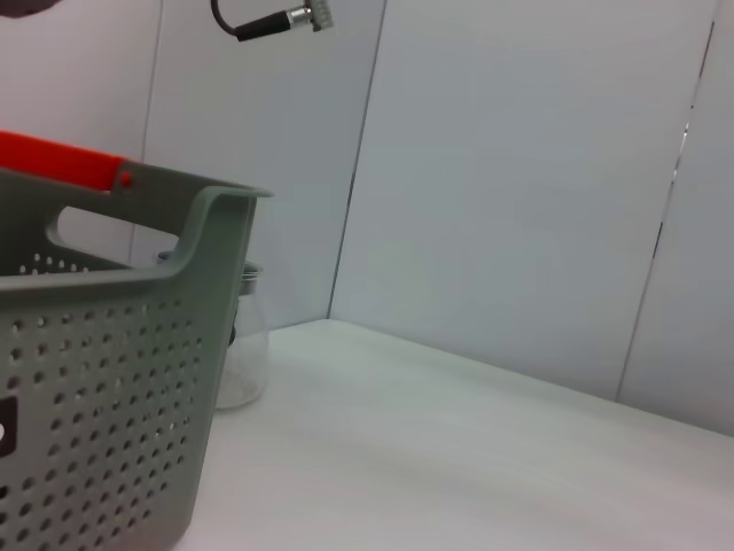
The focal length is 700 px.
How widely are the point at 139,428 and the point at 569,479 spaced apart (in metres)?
0.388

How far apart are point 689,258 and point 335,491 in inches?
21.81

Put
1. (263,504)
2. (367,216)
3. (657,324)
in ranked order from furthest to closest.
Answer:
(367,216) → (657,324) → (263,504)

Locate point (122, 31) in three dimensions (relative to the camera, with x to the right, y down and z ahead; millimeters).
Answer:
(-193, -202, 573)

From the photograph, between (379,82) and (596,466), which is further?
(379,82)

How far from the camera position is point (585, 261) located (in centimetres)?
86.4

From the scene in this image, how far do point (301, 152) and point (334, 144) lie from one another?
0.079 m

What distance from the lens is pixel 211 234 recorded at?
324 mm

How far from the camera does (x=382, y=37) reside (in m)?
0.956

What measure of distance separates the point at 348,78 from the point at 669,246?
1.463 ft

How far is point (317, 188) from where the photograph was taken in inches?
35.30

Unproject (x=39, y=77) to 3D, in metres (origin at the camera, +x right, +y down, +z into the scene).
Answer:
(-0.234, -0.149, 0.516)

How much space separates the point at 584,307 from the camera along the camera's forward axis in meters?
0.866

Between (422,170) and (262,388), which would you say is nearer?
(262,388)

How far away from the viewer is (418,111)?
94.1cm

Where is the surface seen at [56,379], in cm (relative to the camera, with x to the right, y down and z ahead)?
(-11.1, 3.6, 25.9)

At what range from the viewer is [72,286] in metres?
0.246

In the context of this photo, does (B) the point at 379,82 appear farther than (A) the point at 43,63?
Yes

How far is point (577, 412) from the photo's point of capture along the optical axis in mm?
763

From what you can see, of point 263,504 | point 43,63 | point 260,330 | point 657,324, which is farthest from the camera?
point 657,324

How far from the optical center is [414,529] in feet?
1.458

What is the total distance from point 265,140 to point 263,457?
392 mm

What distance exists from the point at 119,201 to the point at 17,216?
0.082 m
